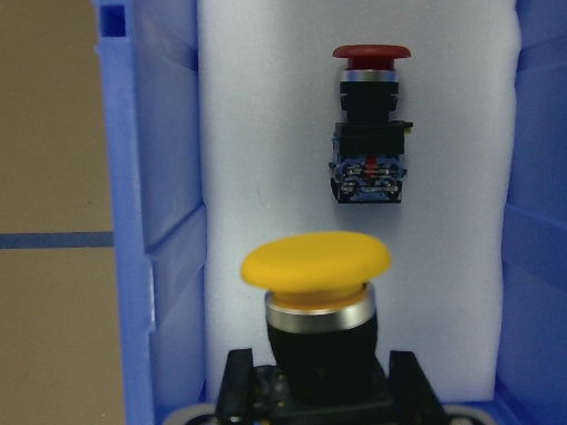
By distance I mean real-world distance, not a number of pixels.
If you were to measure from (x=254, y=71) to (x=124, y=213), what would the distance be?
12.8 centimetres

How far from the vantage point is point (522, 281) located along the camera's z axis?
27.5cm

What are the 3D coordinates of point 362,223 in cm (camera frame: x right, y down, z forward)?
(4.6, 0.6, 29.7)

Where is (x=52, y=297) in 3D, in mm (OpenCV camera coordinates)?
(-148, 54, 334)

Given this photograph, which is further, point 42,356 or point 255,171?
point 42,356

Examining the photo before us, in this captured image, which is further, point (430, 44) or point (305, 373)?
point (430, 44)

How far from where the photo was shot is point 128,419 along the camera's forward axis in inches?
7.99

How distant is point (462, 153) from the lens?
288mm

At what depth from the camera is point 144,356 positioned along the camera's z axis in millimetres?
198

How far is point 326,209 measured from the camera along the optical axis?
296 millimetres

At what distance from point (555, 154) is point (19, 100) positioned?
0.299 m

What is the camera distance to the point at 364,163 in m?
0.259

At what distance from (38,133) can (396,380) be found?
0.878 ft

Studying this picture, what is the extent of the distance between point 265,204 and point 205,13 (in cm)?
10.9

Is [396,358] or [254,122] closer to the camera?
[396,358]

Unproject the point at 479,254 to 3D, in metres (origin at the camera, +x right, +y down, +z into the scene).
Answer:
(0.113, 0.024, 0.299)

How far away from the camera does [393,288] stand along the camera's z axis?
304 mm

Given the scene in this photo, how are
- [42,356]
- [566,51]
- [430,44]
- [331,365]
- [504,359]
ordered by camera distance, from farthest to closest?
[42,356]
[504,359]
[430,44]
[566,51]
[331,365]

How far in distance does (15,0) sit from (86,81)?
6.1 centimetres

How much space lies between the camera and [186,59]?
0.256 m

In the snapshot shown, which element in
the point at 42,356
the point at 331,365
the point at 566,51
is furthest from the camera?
the point at 42,356

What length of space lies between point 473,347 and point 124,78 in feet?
0.812

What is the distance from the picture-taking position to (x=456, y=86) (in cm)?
28.1
